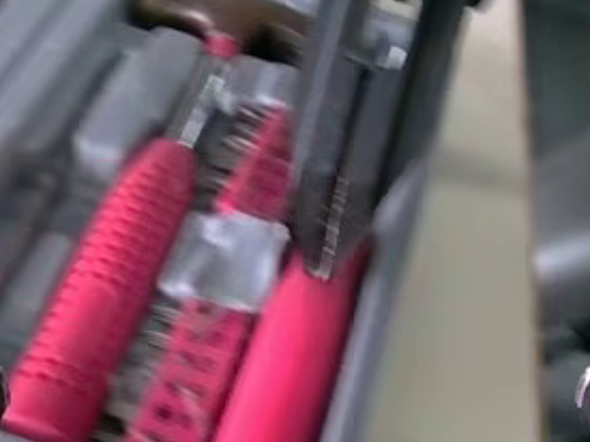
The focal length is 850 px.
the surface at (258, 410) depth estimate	0.182 meters.
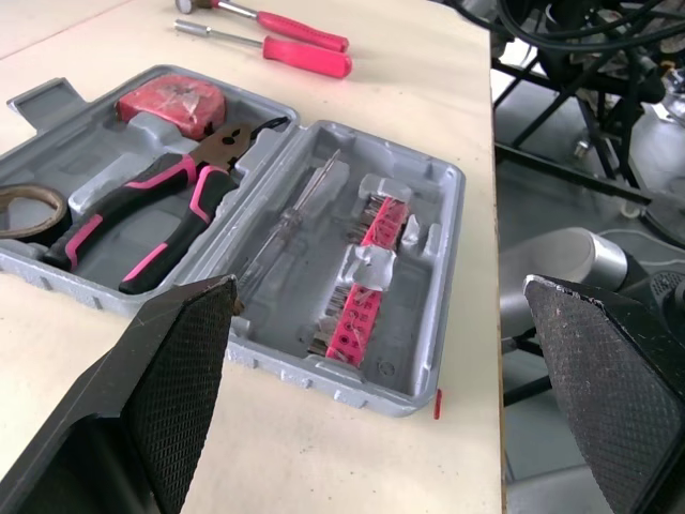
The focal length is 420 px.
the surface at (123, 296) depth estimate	0.173 meters.
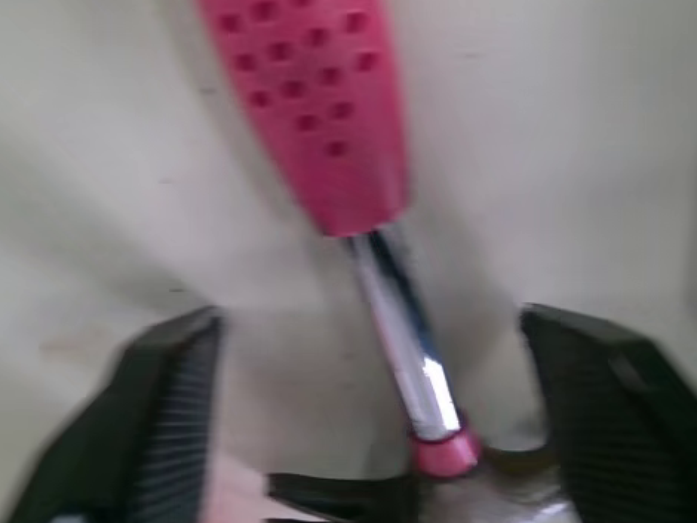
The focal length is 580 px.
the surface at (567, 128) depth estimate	0.095 meters.
